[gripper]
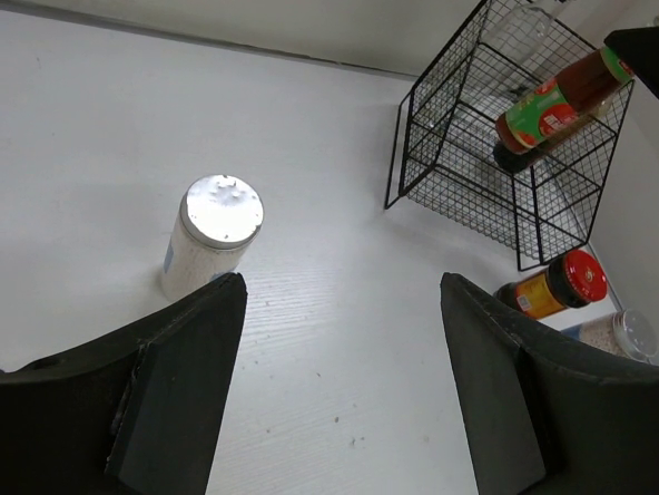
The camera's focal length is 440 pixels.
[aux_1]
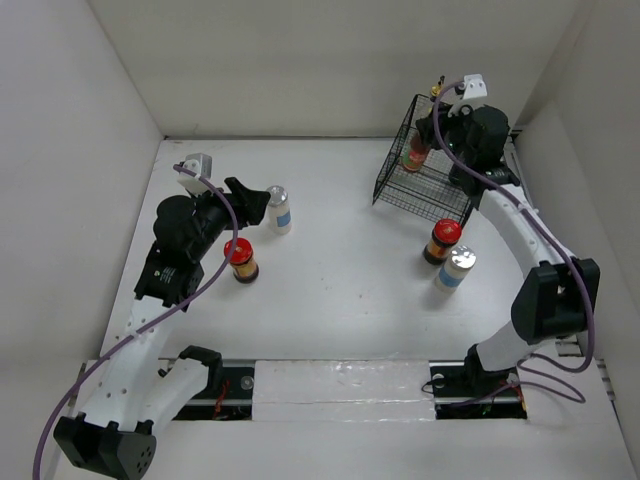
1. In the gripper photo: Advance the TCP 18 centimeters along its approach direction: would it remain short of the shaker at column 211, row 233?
Nope.
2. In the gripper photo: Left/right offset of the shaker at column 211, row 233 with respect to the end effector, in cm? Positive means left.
9.2
